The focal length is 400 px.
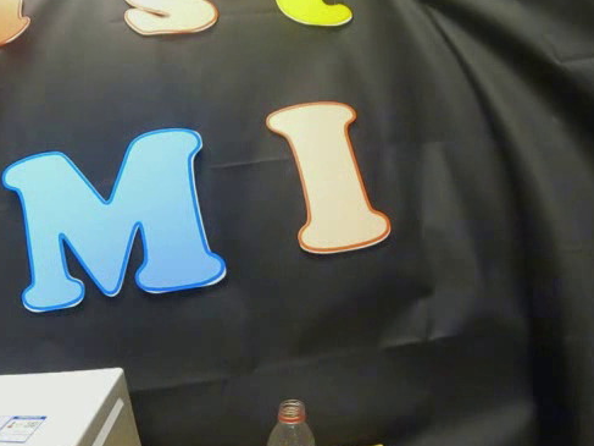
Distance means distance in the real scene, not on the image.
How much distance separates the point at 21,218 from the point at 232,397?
48.8cm

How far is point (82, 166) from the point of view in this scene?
56.0 centimetres

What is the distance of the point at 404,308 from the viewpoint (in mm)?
653

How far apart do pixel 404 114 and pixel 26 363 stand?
2.812 feet

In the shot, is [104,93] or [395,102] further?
[395,102]

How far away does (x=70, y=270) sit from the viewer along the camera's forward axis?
538 millimetres

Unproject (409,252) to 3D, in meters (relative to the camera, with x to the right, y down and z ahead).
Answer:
(0.202, 0.049, 0.673)

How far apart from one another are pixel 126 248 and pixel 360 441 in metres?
0.565

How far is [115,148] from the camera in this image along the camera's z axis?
1.904 ft

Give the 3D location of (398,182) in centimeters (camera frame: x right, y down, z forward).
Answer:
(18.8, -8.7, 69.2)

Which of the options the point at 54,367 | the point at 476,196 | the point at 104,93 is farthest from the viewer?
the point at 476,196

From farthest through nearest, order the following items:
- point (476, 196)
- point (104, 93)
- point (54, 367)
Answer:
point (476, 196) → point (104, 93) → point (54, 367)

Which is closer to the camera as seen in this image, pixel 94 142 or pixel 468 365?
pixel 94 142

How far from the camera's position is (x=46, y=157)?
54.4 cm

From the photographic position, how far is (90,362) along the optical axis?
51.4cm

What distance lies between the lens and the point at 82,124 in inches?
22.42

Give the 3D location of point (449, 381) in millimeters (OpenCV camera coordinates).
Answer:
(315, 308, 646)

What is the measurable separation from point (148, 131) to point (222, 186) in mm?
164

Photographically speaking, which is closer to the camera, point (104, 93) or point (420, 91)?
point (104, 93)

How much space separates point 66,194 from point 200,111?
0.907 ft

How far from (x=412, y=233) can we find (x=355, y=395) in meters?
0.329

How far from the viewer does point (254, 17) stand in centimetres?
69.6

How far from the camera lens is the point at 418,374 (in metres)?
0.638
